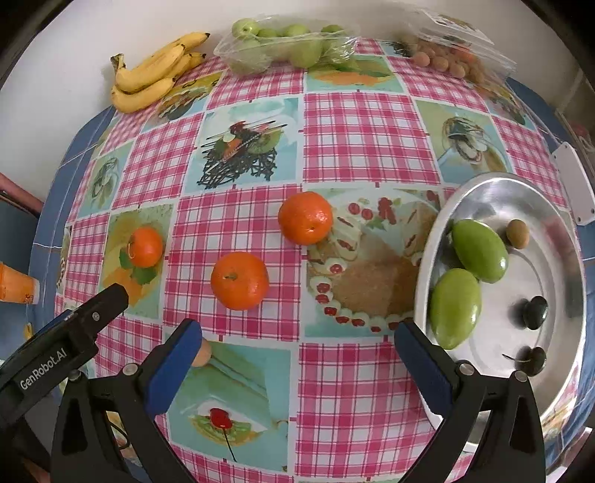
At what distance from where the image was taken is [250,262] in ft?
0.463

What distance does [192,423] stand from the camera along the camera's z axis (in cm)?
14.2

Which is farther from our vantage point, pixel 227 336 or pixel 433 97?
pixel 433 97

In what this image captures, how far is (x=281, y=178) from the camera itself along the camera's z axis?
0.600ft

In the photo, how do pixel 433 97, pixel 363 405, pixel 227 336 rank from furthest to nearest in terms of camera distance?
1. pixel 433 97
2. pixel 227 336
3. pixel 363 405

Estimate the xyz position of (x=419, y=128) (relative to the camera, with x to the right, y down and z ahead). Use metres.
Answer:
(0.122, -0.126, 0.176)

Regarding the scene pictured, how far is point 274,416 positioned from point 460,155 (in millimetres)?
281

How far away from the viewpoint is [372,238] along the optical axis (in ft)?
0.526

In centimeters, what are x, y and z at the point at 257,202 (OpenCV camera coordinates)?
(-3.2, -4.3, 18.1)

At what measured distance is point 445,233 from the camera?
0.129 metres

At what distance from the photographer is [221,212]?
0.606 ft

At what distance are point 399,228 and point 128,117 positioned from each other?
0.476 meters

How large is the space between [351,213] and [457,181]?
10.8 cm

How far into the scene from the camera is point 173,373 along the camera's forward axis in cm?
7.3

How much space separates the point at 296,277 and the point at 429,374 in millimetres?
111

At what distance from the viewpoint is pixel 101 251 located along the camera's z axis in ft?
0.672

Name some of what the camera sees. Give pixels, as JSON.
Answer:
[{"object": "tray", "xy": [491, 193]}]

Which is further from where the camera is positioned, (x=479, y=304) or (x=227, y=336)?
(x=227, y=336)
